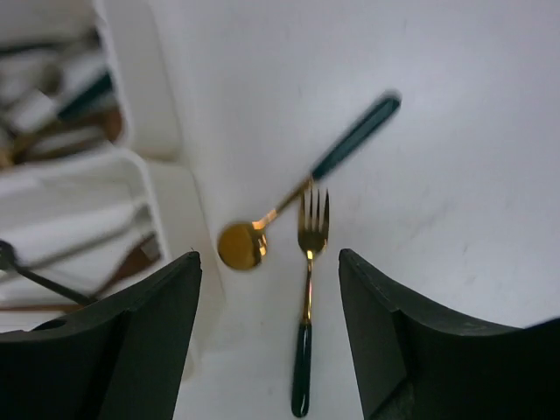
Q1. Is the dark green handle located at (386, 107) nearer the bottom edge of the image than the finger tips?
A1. no

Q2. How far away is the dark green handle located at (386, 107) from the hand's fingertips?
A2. ~15.1 cm

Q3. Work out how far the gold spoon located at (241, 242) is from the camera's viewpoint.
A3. ~26.3 cm

